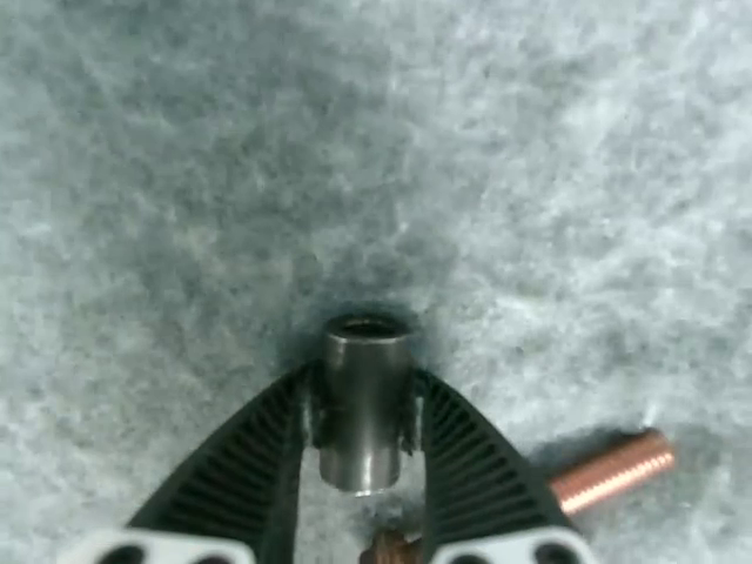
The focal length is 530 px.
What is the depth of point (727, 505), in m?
0.123
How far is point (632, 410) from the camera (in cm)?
11.8
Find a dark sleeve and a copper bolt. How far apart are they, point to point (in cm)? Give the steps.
Dark sleeve: at (366, 411), depth ≈ 10.8 cm
Copper bolt: at (611, 471), depth ≈ 12.0 cm
Offset in the image plane ≈ 5.7 cm
Depth offset = 12.0 − 10.8 = 1.2 cm
Straight-line distance = √(offset in the image plane² + depth offset²) = √(5.7² + 1.2²) = 5.8 cm
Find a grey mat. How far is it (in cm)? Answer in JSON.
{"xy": [178, 176], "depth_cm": 11.1}
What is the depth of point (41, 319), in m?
0.123
